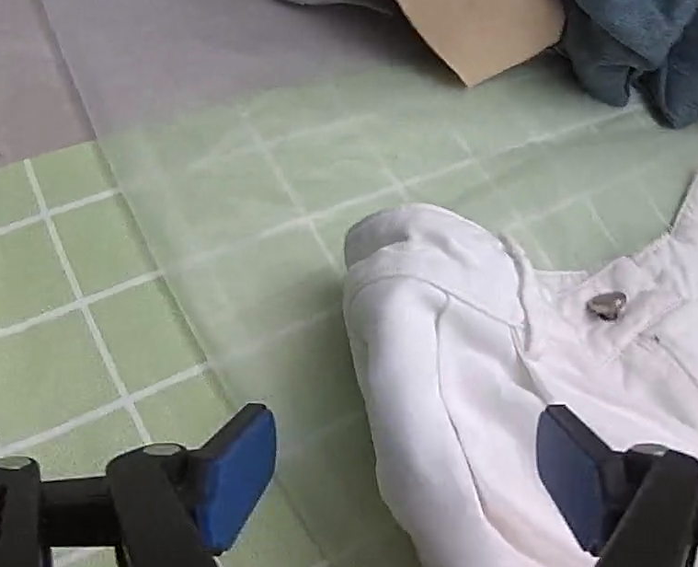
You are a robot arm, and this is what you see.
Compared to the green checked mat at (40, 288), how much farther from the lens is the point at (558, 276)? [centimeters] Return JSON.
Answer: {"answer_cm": 7.6}
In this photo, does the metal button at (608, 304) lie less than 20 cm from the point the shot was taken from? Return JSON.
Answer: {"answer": false}
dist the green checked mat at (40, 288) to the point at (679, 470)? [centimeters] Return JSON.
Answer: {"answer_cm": 20.7}
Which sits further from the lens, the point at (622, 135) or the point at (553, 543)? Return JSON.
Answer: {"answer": "point at (622, 135)"}
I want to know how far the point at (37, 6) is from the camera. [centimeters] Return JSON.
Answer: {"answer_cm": 27.9}
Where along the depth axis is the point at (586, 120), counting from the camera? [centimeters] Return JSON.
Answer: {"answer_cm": 36.5}
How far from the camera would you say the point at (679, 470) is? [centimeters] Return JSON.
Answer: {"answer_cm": 8.8}
